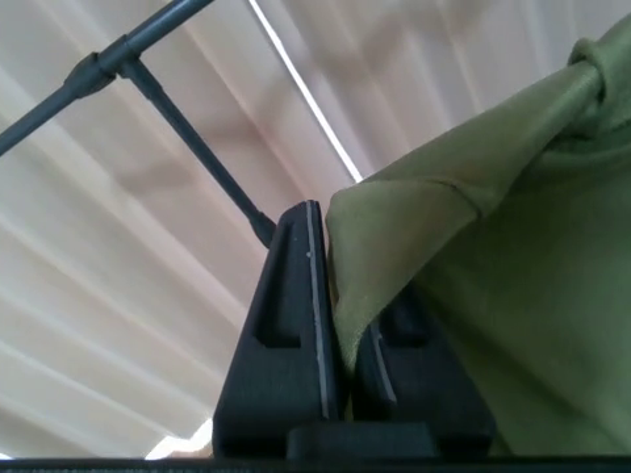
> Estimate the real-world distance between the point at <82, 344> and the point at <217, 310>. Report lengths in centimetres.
36.8 cm.
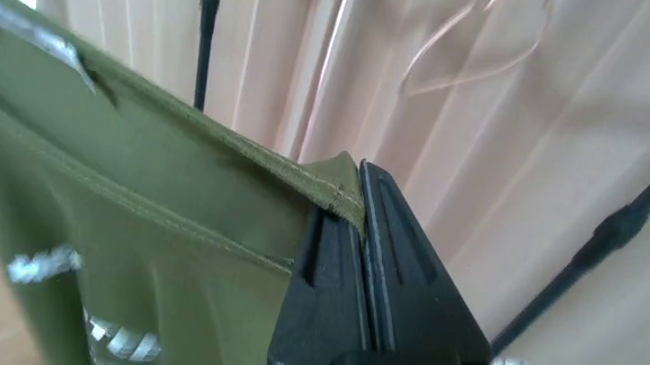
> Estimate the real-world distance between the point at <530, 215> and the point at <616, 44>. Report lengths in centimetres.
34.2 cm.
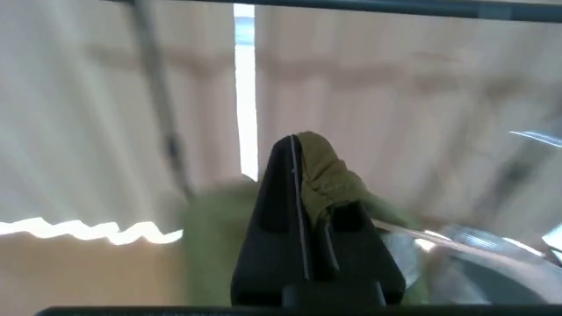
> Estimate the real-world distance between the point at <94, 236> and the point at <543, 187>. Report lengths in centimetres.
186.3 cm.
